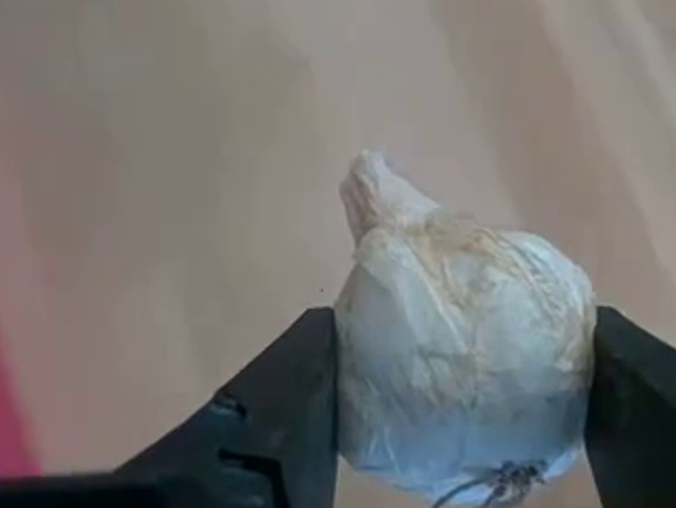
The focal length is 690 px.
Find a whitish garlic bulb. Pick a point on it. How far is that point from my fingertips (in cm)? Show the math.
Where the fingertips would meet: pixel (454, 348), depth ≈ 10.9 cm
Whitish garlic bulb: pixel (467, 303), depth ≈ 9.2 cm
Forward = object depth - fingertip depth = 9.2 - 10.9 = -1.7 cm
Right of the fingertips ≈ 0.0 cm
Down from the fingertips ≈ -0.9 cm
Total distance = √(forward² + right² + down²) = √((-1.7)² + 0.0² + (-0.9)²) = 1.9 cm
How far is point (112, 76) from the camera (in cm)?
29.2
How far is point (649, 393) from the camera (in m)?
0.077
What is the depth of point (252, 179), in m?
0.282
